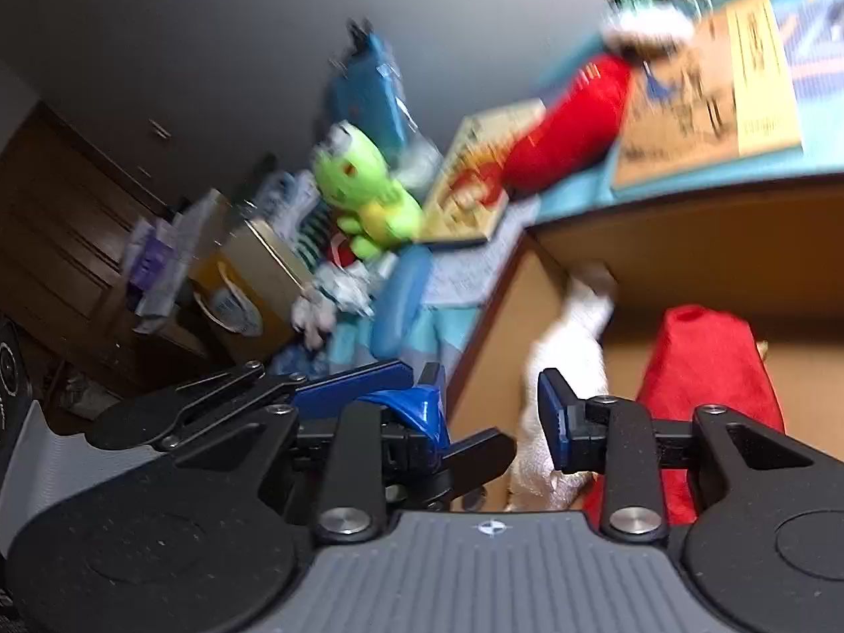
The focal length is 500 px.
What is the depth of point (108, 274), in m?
1.805
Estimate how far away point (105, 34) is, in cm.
92.7
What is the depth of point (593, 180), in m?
0.490
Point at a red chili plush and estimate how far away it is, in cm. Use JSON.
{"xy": [580, 129], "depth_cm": 48.1}
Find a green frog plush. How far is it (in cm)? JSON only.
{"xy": [380, 219], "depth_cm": 65.0}
